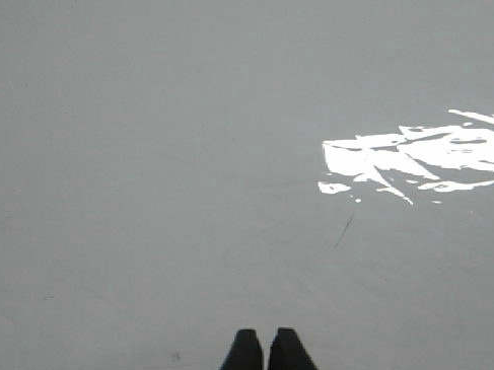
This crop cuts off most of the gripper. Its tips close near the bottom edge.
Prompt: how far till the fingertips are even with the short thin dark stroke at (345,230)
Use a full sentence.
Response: The approach-axis offset between the TCP and the short thin dark stroke at (345,230) is 98 millimeters.

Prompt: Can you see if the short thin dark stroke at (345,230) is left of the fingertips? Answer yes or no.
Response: no

